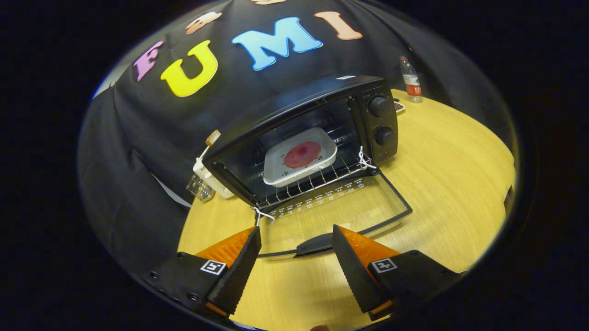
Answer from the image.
Input: I want to know how far the white square plate at 276,168 is from the camera. I need it in cm. No need to be exact. Answer in JSON.
Output: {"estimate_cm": 29}
Input: between the spot at pixel 199,91 and the spot at pixel 300,265 which is further from camera
Answer in JSON.
Output: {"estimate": "spot at pixel 199,91"}
Input: Assess if the black toaster oven at 322,99 is at a larger distance from the camera than the spot at pixel 255,95. Answer in JSON.
Output: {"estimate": false}
Input: closest to cam between the spot at pixel 314,227 and the spot at pixel 214,71? Answer in JSON.
Output: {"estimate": "spot at pixel 314,227"}
Input: What depth would a depth sensor at the camera report for the spot at pixel 401,148 (cm)? No need to be exact. Answer in JSON.
Output: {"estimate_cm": 27}
Input: What distance is the spot at pixel 423,187 from the camera at (cm)? No need to be exact. Answer in JSON.
Output: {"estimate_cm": 19}
Input: Measure how far the white square plate at 276,168 and the black toaster oven at 322,99 are from each other. I need it in cm. No need to be exact. Answer in JSON.
Output: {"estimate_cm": 17}
